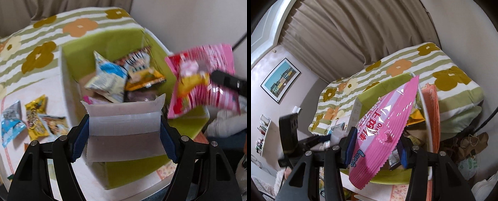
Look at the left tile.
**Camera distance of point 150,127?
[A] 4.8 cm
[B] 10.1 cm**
[B]

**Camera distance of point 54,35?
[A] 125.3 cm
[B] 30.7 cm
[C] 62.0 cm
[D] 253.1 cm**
[C]

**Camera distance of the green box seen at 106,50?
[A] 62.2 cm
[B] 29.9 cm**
[B]

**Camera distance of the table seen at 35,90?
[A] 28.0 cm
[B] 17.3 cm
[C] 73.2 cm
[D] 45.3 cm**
[A]

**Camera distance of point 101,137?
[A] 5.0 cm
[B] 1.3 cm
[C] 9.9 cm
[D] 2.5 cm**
[C]

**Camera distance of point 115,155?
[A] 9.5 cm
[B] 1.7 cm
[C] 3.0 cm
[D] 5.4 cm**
[A]

